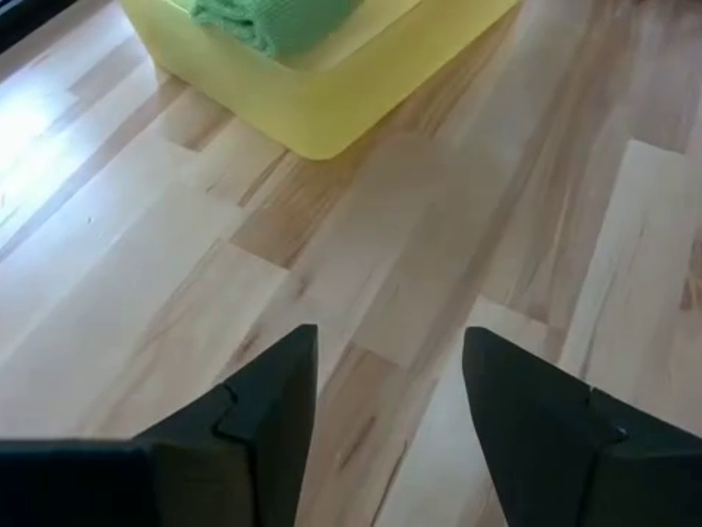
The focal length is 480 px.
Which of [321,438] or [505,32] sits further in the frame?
[505,32]

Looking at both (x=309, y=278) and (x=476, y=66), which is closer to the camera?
(x=309, y=278)

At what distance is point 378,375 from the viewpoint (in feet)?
0.693

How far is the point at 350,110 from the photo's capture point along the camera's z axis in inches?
10.11

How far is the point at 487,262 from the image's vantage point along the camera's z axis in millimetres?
239

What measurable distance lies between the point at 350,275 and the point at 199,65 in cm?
15.5

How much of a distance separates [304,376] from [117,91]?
30.2 cm

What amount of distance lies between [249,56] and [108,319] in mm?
145

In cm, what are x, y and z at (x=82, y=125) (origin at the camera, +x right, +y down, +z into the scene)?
(-16.8, -8.7, 29.7)

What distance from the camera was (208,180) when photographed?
0.273 metres

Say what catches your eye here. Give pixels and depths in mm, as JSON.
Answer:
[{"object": "basket", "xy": [325, 103], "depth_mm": 237}]

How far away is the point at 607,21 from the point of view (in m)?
0.346

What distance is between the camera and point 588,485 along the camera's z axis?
0.060 metres

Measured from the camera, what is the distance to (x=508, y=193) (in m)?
0.261

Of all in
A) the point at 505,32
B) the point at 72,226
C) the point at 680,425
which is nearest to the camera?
the point at 680,425

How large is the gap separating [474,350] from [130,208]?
227 mm

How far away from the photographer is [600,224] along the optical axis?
0.818 ft

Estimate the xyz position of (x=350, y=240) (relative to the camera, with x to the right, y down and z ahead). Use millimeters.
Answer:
(0, -12, 249)
